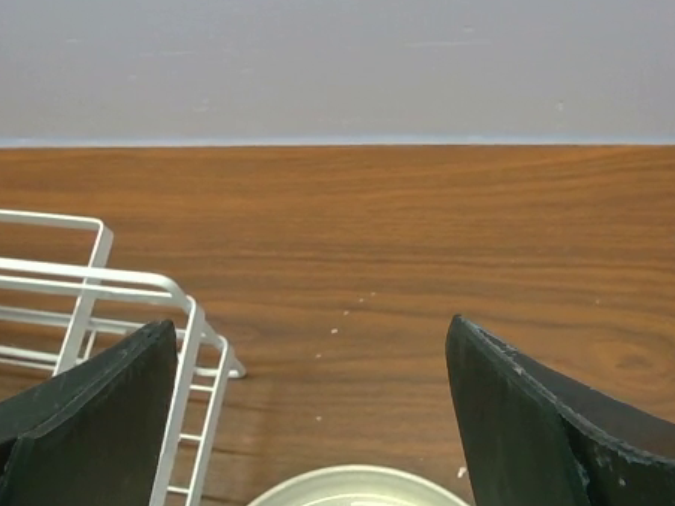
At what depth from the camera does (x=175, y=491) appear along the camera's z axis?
1.094ft

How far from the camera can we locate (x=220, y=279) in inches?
15.67

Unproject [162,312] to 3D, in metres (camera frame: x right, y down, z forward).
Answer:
(-0.118, 0.040, 0.391)

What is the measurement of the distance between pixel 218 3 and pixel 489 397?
307 mm

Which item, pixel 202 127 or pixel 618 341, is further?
pixel 202 127

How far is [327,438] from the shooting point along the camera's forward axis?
0.342 metres

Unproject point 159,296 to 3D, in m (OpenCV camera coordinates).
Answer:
(-0.083, 0.020, 0.270)

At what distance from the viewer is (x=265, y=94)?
40.6 cm

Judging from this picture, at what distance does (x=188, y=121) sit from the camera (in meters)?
0.437

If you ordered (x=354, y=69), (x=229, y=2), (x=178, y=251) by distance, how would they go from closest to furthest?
(x=229, y=2)
(x=354, y=69)
(x=178, y=251)

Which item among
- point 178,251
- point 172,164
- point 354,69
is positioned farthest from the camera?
point 172,164

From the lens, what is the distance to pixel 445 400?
0.344m

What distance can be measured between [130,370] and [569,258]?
324 mm

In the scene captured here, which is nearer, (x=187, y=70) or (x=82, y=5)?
(x=82, y=5)

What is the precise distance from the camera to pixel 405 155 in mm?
427

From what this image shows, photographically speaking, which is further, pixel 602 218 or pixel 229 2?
pixel 602 218

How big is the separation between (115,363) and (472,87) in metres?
0.329

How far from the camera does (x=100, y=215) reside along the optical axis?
1.429 ft

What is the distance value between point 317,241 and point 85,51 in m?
0.201

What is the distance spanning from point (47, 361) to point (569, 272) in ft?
1.131

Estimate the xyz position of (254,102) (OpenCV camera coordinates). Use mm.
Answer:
(-59, -106, 413)

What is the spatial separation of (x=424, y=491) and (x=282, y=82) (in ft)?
0.879

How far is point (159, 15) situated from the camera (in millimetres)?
356
